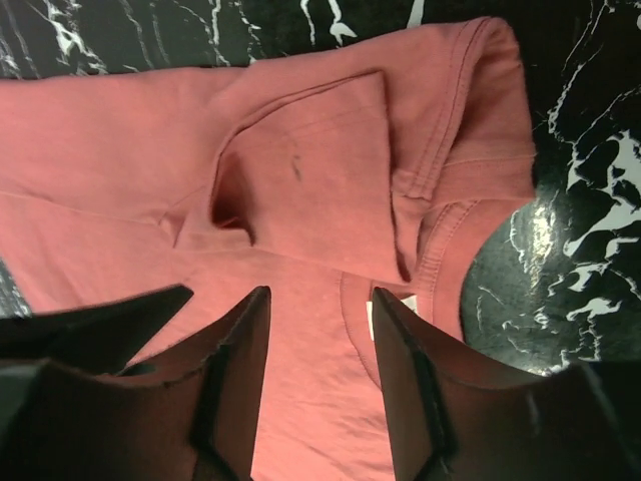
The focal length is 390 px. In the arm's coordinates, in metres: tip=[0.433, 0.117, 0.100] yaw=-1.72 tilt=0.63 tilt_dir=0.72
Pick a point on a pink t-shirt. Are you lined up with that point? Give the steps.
Pink t-shirt: at (318, 177)
Spot straight below the gripper: (387, 226)
Gap right in the image ≈ -0.043 m
Gap up in the image ≈ 0.019 m
Image right, in the arm's axes = (cos(yaw), sin(yaw)) = (cos(-1.72), sin(-1.72)) = (-0.149, -0.989)
Image up, in the arm's axes = (-sin(yaw), cos(yaw)) = (0.989, -0.149)
Move = gap right × image right + gap up × image up = -0.043 × (-0.149, -0.989) + 0.019 × (0.989, -0.149) = (0.025, 0.040) m
Target = tip + move = (0.433, 0.117) + (0.025, 0.040) = (0.458, 0.157) m
Distance to move = √(0.025² + 0.040²) = 0.047 m
Lined up (within 0.02 m)? 0.047 ≥ 0.02, so no
